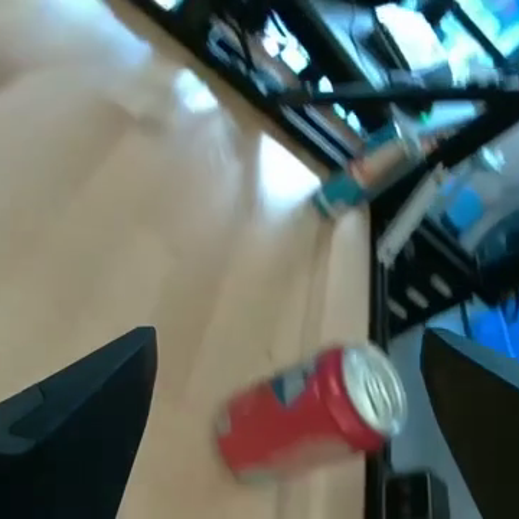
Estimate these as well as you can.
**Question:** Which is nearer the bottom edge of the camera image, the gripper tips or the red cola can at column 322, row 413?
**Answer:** the red cola can at column 322, row 413

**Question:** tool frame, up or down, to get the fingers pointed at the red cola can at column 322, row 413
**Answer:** down

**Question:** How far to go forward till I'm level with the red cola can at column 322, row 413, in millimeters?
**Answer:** 121 millimeters

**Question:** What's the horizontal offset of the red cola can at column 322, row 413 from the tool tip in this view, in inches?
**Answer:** right: 1.3 inches

